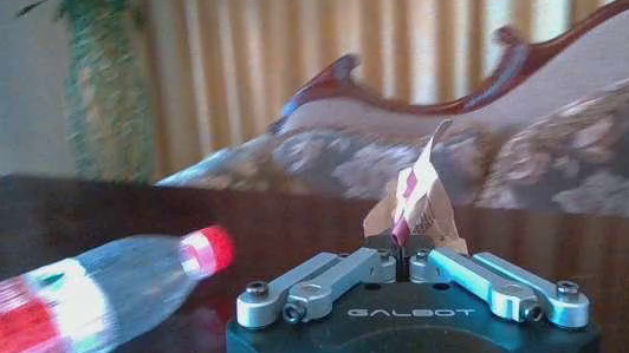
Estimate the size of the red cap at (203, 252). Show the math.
Real size ≈ 3.3 cm
Edges: (185, 259), (232, 242)
Apparent size = √((232 − 185)² + (259 − 242)²) = 50 px
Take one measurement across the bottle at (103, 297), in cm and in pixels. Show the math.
Real size ≈ 5.7 cm
Edges: (81, 254), (125, 341)
Apparent size = √((125 − 81)² + (341 − 254)²) = 97 px
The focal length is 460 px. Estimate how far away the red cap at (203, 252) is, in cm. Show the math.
Depth = focal length × real size / apparent size = 460 × 3.3 / 50 = 30.4 cm
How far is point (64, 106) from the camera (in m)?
2.55
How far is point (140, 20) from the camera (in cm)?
244.3
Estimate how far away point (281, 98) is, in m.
2.41
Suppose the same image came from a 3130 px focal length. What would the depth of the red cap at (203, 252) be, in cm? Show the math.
Depth = focal length × real size / apparent size = 3130 × 3.3 / 50 = 206.6 cm
